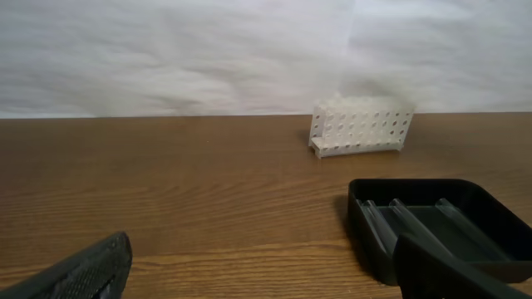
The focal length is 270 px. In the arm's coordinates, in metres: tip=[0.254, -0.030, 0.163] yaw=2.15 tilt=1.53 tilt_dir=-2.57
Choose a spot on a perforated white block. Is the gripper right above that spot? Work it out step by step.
Perforated white block: pixel (361, 124)
Spot straight below the gripper: below the picture
Offset right in the picture ≈ 0.172 m
Offset up in the picture ≈ 0.374 m
Picture right, in the arm's axes = (cos(yaw), sin(yaw)) = (cos(2.15), sin(2.15)) = (-0.547, 0.837)
Picture up, in the arm's axes = (-sin(yaw), cos(yaw)) = (-0.837, -0.547)
Move = offset right × picture right + offset up × picture up = 0.172 × (-0.547, 0.837) + 0.374 × (-0.837, -0.547) = (-0.407, -0.061) m
Goal = tip + move = (0.254, -0.030) + (-0.407, -0.061) = (-0.153, -0.091) m
Length of the move = √((-0.407)² + (-0.061)²) = 0.412 m
Lined up (within 0.02 m)? 0.412 ≥ 0.02, so no
